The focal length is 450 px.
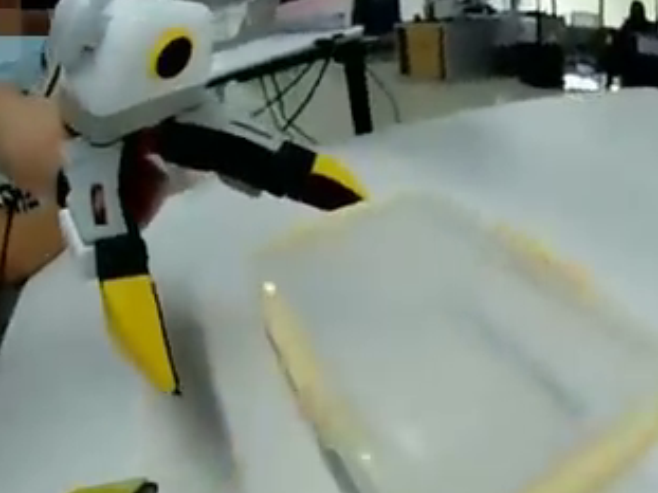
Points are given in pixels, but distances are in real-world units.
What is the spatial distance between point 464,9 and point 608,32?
175.3 centimetres

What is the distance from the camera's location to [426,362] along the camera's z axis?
0.228 m

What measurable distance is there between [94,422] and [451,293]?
0.799ft

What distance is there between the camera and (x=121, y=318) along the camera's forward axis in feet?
0.537

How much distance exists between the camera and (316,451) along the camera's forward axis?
19.5cm

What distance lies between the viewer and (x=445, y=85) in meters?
4.461

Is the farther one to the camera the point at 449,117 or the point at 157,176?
the point at 449,117

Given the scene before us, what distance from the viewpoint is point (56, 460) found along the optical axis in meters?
0.215

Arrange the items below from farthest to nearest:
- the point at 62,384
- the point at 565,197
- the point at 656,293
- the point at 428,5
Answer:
the point at 428,5
the point at 565,197
the point at 62,384
the point at 656,293

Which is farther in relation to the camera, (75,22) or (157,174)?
(157,174)

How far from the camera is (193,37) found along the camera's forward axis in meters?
0.197

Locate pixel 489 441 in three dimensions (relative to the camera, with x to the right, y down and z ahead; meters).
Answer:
(0.070, 0.087, 0.177)

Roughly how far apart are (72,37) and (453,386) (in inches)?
10.20

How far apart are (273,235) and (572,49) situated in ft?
16.567

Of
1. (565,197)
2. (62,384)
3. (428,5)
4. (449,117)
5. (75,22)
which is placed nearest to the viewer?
(75,22)

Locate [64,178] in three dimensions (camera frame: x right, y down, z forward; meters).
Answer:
(-0.139, -0.038, 0.204)

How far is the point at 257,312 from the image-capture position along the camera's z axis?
30.2 cm

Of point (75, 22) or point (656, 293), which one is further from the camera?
point (656, 293)

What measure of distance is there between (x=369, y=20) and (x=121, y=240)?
554.7 centimetres

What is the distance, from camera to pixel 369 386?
0.221 meters

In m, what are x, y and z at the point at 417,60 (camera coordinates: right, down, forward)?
(0.900, -2.062, 4.563)

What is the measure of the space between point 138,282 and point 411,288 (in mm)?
176

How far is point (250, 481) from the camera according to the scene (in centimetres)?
18.6
